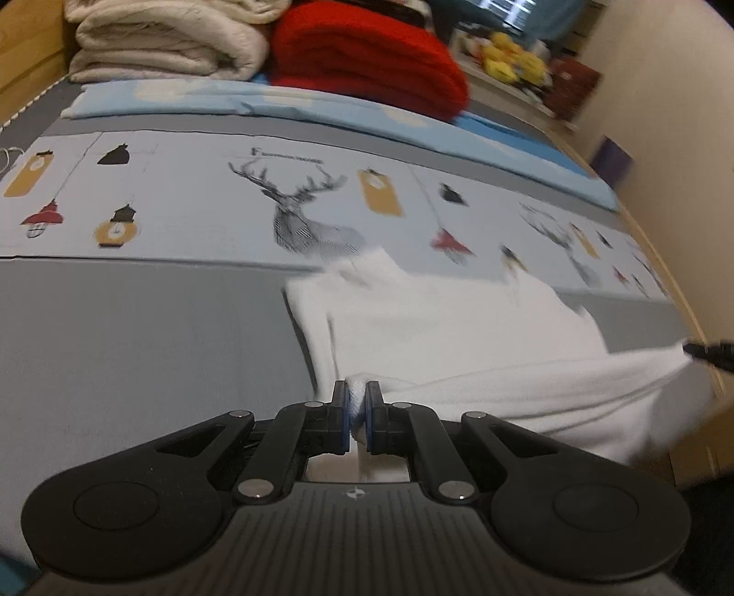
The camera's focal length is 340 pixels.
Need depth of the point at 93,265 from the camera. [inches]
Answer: Maybe 12.2 inches.
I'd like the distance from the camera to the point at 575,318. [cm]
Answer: It's about 51.7 centimetres away.
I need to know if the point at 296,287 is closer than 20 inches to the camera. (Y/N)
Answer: Y.
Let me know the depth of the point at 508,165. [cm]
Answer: Close to 84.9 centimetres.
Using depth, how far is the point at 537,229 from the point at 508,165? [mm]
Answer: They're about 272 millimetres apart.
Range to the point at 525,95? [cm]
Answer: 129.9 centimetres or so.
